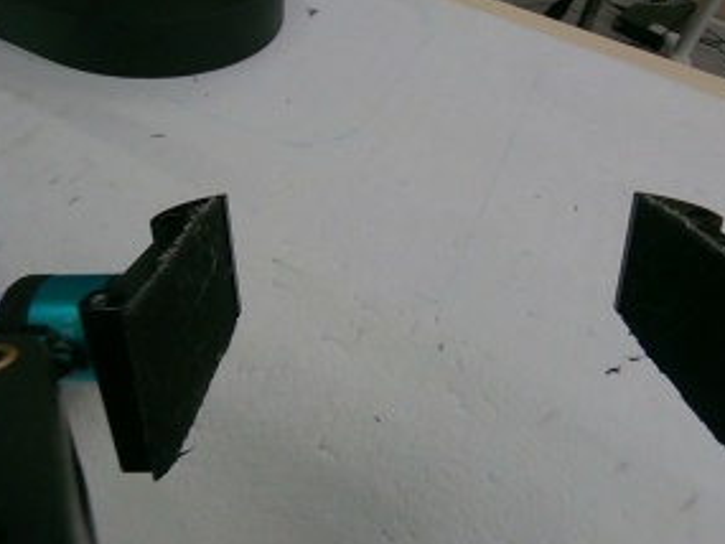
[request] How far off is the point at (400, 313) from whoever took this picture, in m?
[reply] ~0.204 metres
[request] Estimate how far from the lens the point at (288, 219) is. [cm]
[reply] ~22.6 centimetres
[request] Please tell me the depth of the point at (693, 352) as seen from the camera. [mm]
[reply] ~89 millimetres
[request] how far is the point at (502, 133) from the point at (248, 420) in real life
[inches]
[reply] ~7.7 inches
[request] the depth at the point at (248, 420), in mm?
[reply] ~171 millimetres
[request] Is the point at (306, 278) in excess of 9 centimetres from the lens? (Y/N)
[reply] Y
